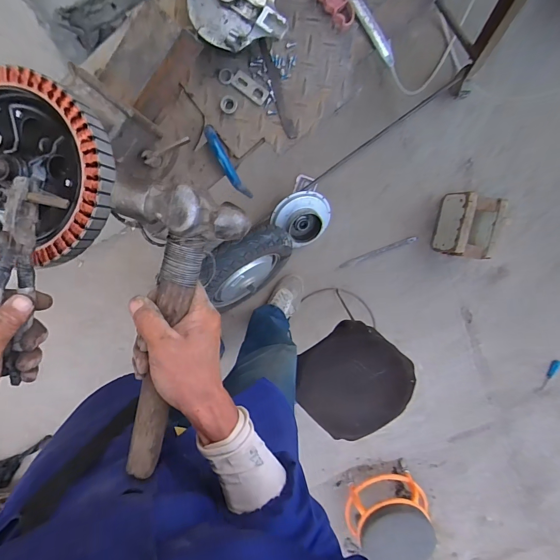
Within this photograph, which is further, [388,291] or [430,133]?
[388,291]

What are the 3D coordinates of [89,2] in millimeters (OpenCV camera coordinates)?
(-620, -903, 1137)

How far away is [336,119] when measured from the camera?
1.292 metres

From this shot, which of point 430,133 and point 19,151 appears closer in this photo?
point 19,151

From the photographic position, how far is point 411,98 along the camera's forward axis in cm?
116.5

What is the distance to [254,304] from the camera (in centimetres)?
141.1

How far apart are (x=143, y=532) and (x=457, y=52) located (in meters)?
1.531

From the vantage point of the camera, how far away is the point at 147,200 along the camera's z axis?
0.311 metres

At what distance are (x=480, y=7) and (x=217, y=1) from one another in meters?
1.086

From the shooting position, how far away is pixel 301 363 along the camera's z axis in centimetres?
101.8

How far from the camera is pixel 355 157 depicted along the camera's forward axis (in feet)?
4.086

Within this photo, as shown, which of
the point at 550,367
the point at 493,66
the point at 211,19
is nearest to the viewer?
the point at 211,19

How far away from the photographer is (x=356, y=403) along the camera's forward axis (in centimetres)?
104.1

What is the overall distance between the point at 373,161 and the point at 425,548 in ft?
5.605

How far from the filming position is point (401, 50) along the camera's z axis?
4.157 ft

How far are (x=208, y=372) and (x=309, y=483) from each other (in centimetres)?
165.3

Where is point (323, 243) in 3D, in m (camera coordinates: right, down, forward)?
(0.172, -0.144, 1.378)

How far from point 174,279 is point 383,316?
142.1 centimetres

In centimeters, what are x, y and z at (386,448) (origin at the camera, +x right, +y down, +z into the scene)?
(53.3, 84.3, 174.3)

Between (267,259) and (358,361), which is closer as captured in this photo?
(358,361)

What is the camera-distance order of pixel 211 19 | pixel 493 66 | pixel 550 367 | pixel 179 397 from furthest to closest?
pixel 550 367
pixel 493 66
pixel 211 19
pixel 179 397

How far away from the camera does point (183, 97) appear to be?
573 millimetres

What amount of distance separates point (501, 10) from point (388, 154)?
0.490m
